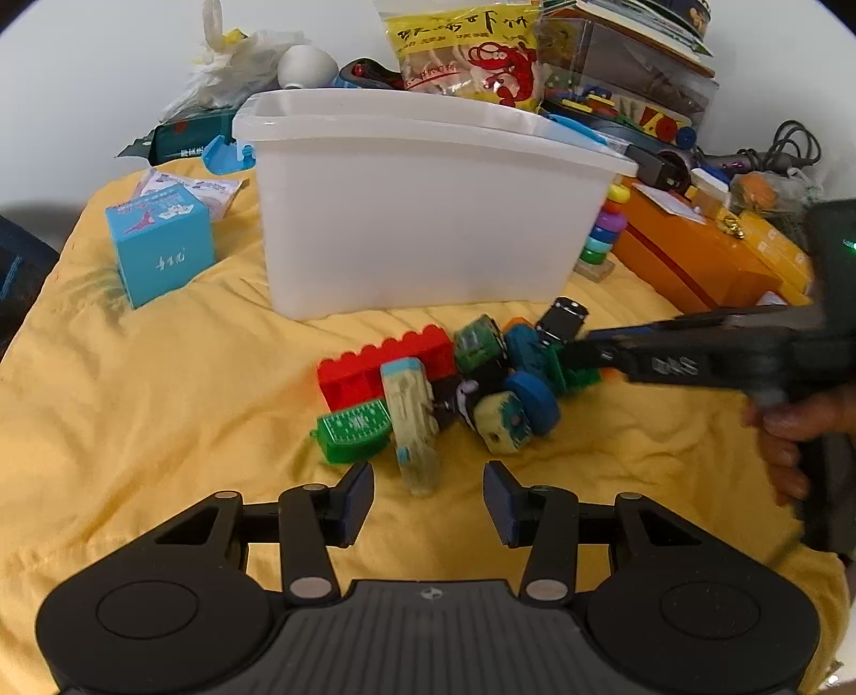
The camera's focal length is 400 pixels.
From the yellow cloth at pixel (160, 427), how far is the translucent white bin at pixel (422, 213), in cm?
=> 19.7 cm
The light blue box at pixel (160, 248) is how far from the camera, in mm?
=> 242 mm
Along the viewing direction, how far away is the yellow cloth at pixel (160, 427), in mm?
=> 180 mm
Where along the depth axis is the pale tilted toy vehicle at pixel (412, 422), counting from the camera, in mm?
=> 189 mm
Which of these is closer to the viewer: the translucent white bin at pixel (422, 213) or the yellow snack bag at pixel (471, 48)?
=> the translucent white bin
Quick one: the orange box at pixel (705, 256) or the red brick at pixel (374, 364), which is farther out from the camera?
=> the orange box
